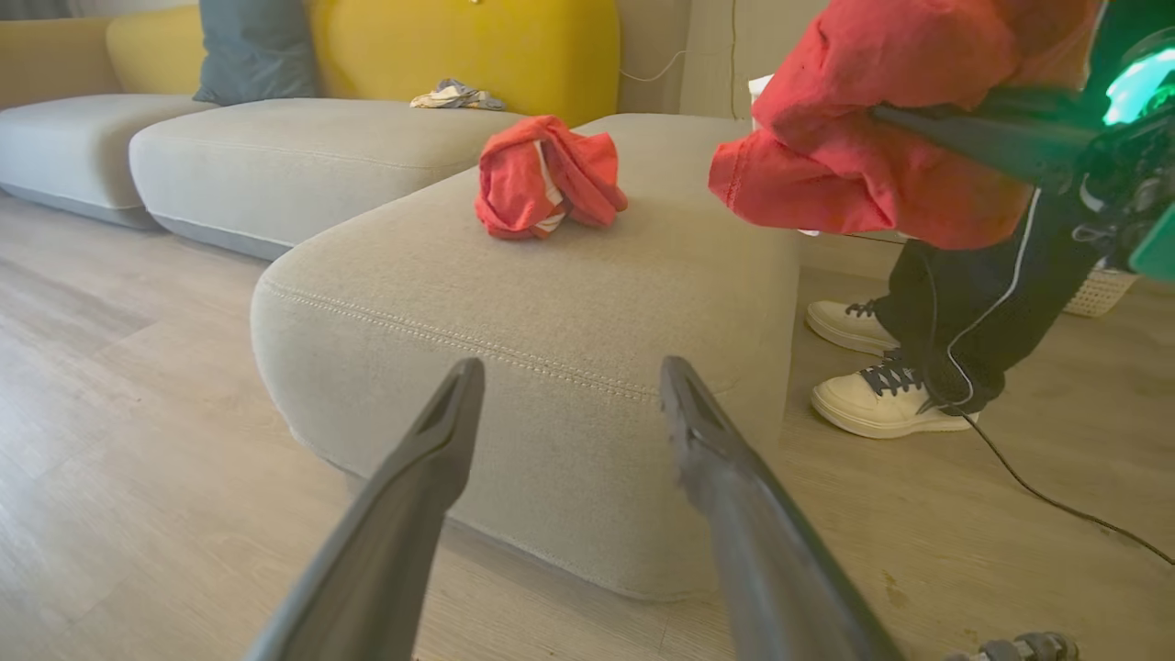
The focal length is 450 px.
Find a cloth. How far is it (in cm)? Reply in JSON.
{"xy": [548, 166], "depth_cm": 43.9}
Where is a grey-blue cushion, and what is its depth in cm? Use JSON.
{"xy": [259, 62], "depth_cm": 138.4}
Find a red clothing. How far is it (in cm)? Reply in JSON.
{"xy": [830, 173], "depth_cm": 21.6}
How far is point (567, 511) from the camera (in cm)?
38.4
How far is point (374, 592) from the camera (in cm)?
6.0
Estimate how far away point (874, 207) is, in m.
0.22
